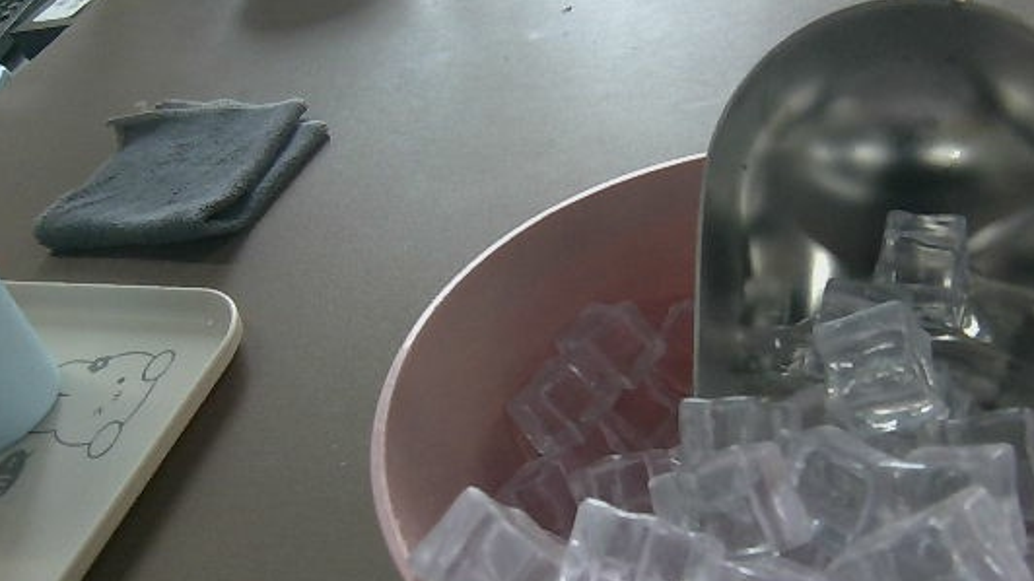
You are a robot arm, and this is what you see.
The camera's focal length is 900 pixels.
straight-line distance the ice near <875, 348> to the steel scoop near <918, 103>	6 centimetres.
